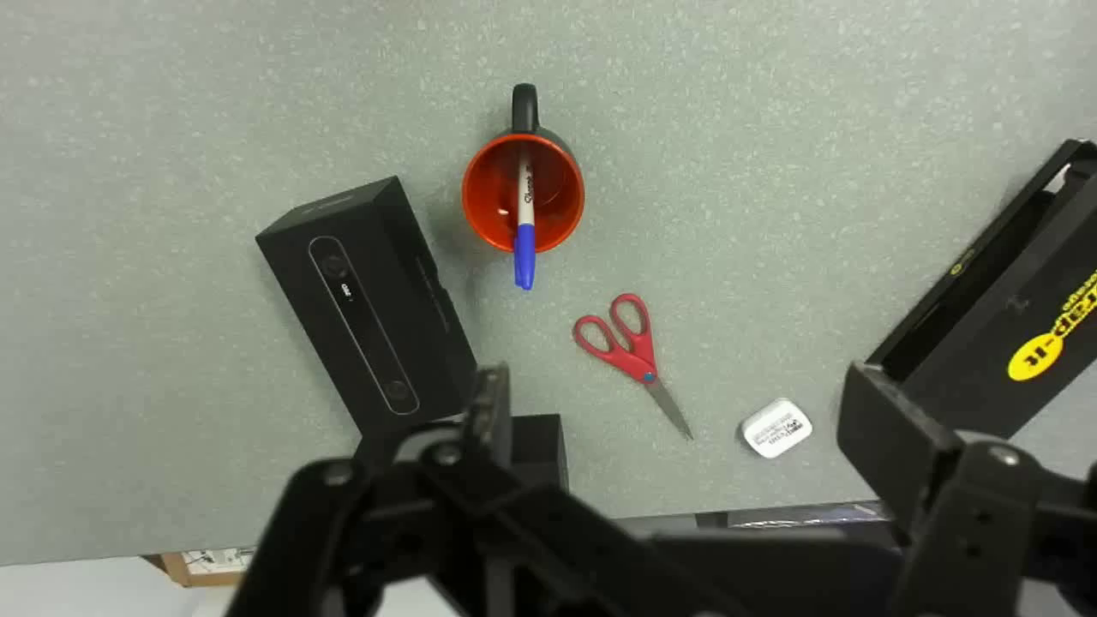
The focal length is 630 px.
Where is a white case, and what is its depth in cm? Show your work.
Position in the image: (775, 428)
Edge pixels: (747, 446), (803, 411)
Apparent span = √((803 − 747)² + (446 − 411)²) = 66 px
Physical span ≈ 6.4 cm
Depth = focal length × physical span / apparent span = 630 × 6.4 / 66 = 61.1 cm
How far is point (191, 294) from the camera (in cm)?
59.3
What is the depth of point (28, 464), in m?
0.691
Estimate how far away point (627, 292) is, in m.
0.574
